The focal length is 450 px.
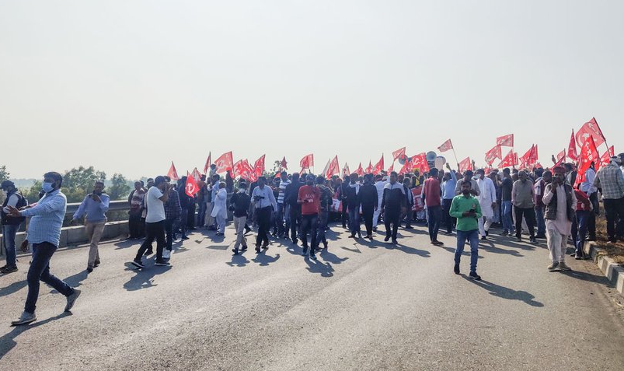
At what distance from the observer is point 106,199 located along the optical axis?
9.44 meters

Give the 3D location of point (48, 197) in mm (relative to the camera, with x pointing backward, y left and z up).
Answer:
(-6028, 3581, -158)

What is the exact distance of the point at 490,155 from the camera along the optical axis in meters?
24.5

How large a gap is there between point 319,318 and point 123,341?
227cm

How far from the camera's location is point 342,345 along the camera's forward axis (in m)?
4.72

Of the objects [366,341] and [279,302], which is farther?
[279,302]

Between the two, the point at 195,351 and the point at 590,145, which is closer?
the point at 195,351

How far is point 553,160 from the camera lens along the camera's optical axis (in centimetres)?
2182

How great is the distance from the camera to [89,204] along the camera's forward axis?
30.7ft

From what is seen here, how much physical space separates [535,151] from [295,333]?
2247cm

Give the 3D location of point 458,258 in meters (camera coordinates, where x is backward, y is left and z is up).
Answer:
(-8.39, -2.74, -1.37)

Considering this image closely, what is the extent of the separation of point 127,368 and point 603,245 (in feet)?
34.7

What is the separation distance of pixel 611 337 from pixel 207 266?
7032 millimetres

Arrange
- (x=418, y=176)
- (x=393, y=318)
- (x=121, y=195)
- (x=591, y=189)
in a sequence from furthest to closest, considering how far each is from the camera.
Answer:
(x=121, y=195)
(x=418, y=176)
(x=591, y=189)
(x=393, y=318)

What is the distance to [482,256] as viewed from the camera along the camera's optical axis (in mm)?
10398

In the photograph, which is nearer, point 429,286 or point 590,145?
point 429,286

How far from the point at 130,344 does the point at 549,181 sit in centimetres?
845

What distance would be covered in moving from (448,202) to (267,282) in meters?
7.97

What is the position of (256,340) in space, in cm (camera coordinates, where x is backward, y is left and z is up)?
(-485, 61, -167)

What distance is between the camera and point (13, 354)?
4497 mm

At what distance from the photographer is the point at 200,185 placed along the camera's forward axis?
674 inches

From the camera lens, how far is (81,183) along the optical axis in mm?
68666

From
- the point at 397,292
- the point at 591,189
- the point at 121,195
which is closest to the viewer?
the point at 397,292
